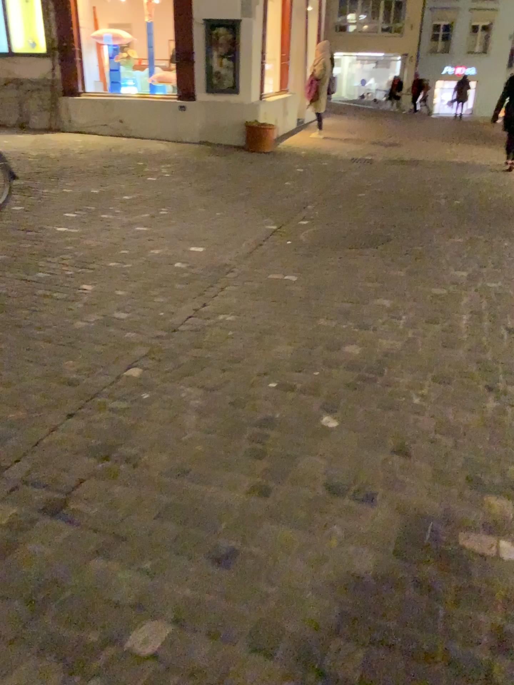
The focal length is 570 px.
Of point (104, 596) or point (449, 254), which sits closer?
point (104, 596)

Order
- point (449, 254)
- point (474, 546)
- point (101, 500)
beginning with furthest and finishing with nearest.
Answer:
point (449, 254), point (101, 500), point (474, 546)

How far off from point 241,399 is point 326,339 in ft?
2.37

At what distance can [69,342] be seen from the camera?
2791 mm

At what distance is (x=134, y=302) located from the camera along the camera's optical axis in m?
3.29

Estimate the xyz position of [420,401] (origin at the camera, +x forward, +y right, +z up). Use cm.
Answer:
(237, 69, -28)

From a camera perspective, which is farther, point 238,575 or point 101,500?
point 101,500

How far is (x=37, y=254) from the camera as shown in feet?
12.9

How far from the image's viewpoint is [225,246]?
4.42m

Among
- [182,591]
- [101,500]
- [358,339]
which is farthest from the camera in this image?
[358,339]

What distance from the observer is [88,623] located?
4.56ft

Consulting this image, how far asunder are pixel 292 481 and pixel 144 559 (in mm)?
543

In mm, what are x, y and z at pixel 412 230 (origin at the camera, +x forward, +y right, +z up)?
(4977, 1369, 919)

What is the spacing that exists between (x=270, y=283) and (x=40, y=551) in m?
2.39

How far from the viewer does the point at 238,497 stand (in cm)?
181

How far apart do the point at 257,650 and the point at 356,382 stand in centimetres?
137

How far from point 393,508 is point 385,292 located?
6.61ft

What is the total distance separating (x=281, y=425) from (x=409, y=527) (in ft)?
2.16

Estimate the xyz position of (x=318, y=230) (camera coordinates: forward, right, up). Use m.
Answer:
(4.94, 0.54, 0.91)

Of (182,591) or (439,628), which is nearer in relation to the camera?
(439,628)

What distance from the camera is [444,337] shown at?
9.68ft

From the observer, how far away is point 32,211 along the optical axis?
491 cm

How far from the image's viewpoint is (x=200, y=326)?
3.05 meters
